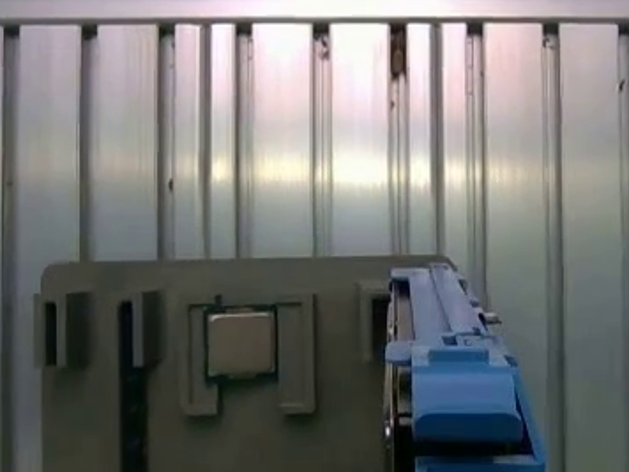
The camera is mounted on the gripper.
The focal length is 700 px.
The spot at (469, 373) appears at a camera distance of 0.11 m.
The spot at (83, 471) lies at roughly 0.36 m from the camera.
The small square processor chip at (244, 340) is at a depth of 0.35 m.
The spot at (497, 244) lies at roughly 0.36 m from the camera.
Looking through the camera, the spot at (562, 200) is about 0.35 m away.
The spot at (336, 430) sits 0.35 m from the camera.
From the lens, the spot at (525, 322) is about 0.35 m away.
In the real scene, the spot at (562, 200) and the small square processor chip at (244, 340) are separated by 0.18 m, point to point.
